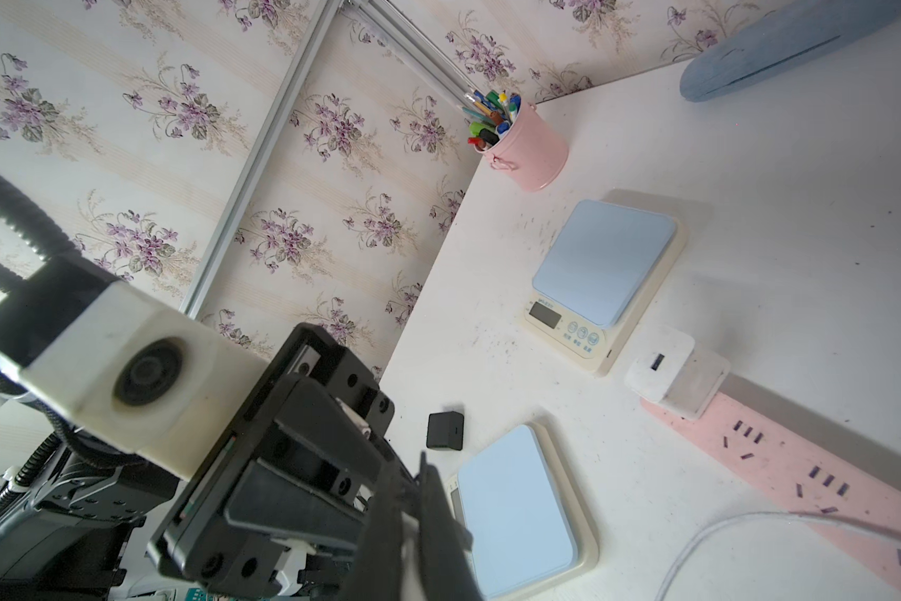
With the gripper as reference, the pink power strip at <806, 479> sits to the right.
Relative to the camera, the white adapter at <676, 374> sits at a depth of 10.1 inches.
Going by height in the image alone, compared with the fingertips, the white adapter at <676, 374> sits higher.
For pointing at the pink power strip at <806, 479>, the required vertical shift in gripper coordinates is down.
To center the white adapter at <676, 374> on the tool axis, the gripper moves 7.6 inches right and 3.2 inches down.
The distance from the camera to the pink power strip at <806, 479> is 8.9 inches.
